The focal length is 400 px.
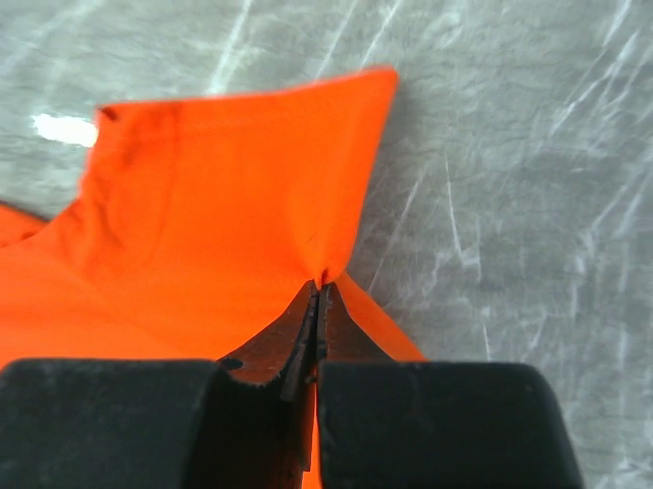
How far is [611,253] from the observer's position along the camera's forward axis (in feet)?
0.677

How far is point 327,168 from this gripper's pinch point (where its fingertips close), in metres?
0.065

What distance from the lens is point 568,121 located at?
195 millimetres

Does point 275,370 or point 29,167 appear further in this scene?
point 29,167

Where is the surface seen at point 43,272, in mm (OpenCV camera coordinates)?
(-151, 16, 206)

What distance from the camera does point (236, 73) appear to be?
0.194m

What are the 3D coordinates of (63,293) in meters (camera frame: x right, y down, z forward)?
(-0.142, 0.027, 0.208)

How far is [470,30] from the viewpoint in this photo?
0.188m

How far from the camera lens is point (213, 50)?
0.193 m

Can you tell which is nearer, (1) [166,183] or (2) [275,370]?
(2) [275,370]

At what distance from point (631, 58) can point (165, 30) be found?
223 millimetres

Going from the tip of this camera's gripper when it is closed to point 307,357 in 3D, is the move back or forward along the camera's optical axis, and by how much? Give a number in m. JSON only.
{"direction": "back", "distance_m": 0.069}

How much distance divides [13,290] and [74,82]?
0.372ft

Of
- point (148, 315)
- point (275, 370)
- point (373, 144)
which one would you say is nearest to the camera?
point (275, 370)

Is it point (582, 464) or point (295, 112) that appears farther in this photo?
point (582, 464)

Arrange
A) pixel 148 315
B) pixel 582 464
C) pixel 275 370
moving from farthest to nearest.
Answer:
pixel 582 464, pixel 148 315, pixel 275 370

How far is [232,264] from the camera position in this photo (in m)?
0.199

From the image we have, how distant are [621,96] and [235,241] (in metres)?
0.201

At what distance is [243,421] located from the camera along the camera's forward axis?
4.5cm

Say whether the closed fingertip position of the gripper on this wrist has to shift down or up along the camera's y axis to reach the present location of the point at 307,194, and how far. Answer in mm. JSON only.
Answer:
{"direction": "up", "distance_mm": 41}

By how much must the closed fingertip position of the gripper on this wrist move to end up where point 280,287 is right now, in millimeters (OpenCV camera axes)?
(-21, 4, 47)

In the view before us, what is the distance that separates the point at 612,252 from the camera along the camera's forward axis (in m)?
0.206

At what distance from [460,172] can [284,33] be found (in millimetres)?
110

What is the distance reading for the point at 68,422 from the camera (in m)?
0.031

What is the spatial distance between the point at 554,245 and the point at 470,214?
47 millimetres

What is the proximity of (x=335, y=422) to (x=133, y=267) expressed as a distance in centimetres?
20.1

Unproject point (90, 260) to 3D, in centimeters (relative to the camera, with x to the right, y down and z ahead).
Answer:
(-12.5, 0.9, 20.4)
